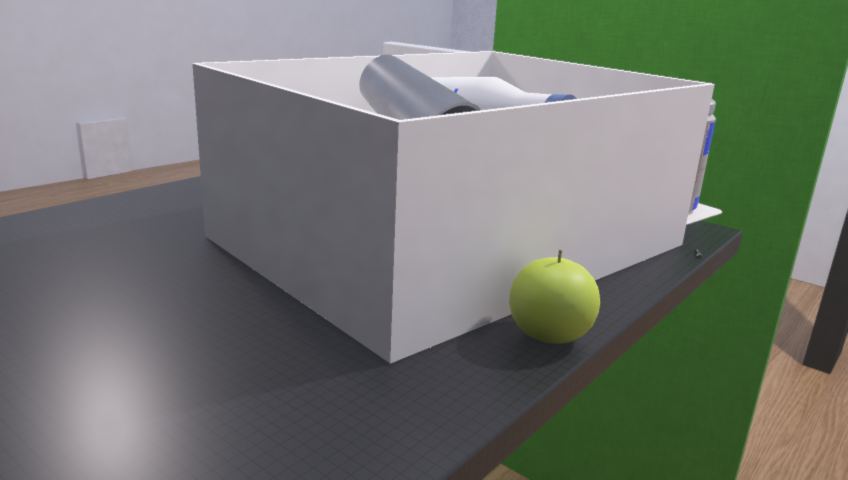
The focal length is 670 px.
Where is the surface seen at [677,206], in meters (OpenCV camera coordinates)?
(0.259, -0.034, 0.688)

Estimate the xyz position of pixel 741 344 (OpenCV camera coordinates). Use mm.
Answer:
(550, 181, 1164)

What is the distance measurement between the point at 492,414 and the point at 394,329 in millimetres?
89

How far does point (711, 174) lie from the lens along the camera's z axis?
1125mm

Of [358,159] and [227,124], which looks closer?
[358,159]

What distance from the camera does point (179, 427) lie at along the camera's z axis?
0.40m

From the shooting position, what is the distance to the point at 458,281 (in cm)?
49.3

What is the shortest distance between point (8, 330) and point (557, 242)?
426 millimetres

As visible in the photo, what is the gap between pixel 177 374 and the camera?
448 millimetres

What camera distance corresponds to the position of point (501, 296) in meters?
0.53

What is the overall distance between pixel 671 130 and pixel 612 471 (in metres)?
0.98

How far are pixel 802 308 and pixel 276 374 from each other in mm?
2538

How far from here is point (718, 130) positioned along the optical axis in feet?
3.61

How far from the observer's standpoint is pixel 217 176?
626mm

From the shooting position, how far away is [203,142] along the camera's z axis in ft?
2.08

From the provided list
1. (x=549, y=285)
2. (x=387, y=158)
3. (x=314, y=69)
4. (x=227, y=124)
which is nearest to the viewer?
(x=387, y=158)

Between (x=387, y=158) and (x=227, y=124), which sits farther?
(x=227, y=124)

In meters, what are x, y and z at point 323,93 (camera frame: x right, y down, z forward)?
(-0.107, -0.156, 0.714)

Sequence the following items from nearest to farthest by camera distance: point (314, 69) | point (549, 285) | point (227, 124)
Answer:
point (549, 285) < point (227, 124) < point (314, 69)

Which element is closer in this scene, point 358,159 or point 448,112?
point 358,159

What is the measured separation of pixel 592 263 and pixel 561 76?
279mm

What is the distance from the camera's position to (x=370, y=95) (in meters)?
0.60

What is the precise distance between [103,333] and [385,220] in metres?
0.23
